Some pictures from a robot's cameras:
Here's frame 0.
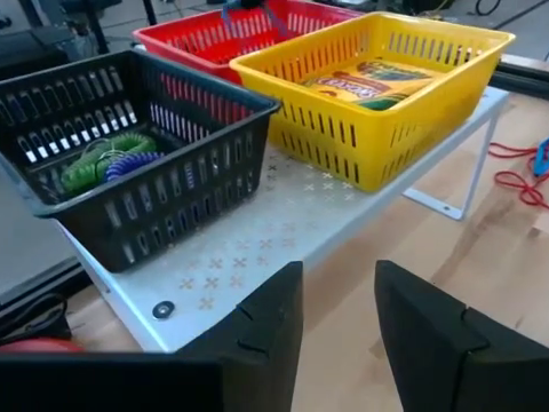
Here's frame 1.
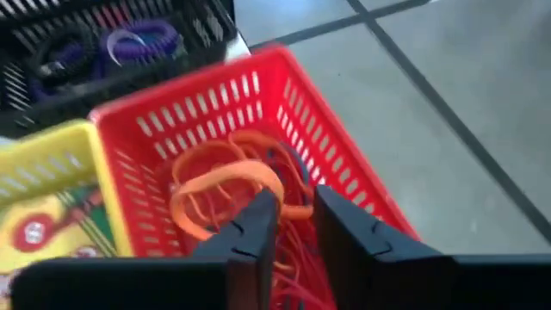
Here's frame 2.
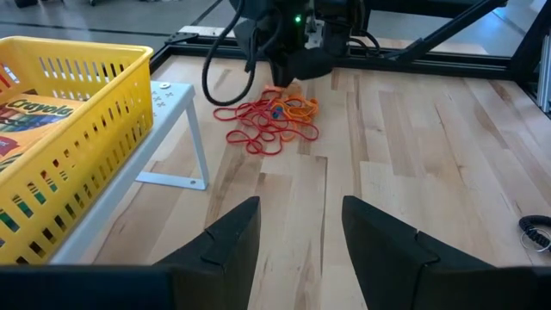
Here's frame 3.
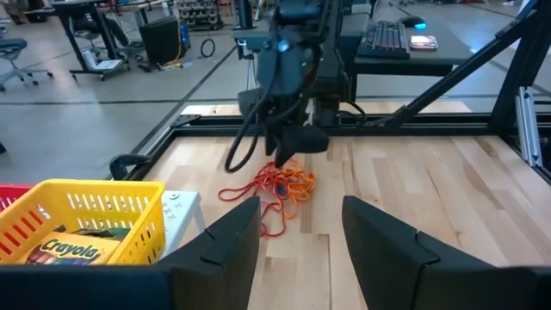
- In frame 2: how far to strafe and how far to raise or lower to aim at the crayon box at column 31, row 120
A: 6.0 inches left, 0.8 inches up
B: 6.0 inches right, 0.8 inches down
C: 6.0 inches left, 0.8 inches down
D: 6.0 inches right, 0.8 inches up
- A
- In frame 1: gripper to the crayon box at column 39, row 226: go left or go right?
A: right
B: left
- B
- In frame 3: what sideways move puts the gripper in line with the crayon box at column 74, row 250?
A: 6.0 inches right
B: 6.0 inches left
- B
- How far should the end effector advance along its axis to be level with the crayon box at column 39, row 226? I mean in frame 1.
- 0.7 inches.
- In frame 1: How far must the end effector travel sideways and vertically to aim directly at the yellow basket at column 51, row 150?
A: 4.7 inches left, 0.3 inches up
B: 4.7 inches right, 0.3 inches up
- A
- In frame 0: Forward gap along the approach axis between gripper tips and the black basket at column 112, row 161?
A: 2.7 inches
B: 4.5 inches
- B
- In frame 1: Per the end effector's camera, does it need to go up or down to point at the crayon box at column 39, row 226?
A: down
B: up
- A
